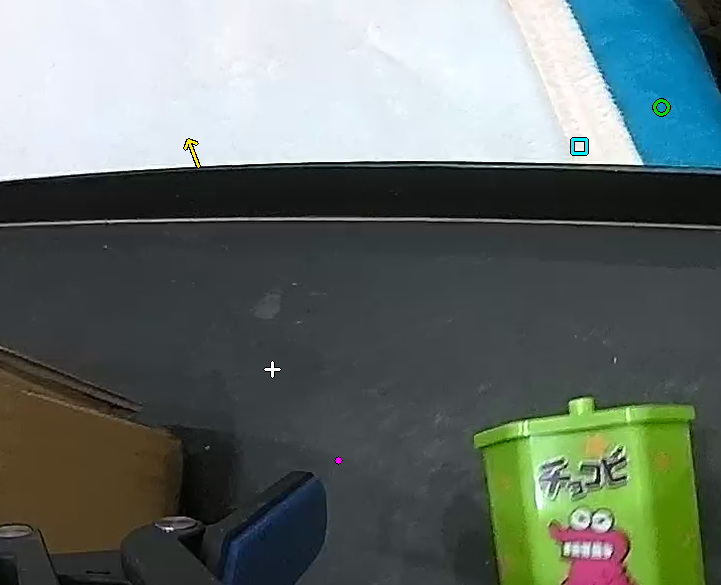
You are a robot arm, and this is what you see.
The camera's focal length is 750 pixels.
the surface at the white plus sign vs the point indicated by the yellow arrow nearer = surface at the white plus sign
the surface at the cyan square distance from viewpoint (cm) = 25
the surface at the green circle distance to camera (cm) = 25
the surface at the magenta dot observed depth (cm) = 24
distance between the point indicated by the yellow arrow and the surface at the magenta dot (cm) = 16
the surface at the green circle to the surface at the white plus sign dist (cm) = 17
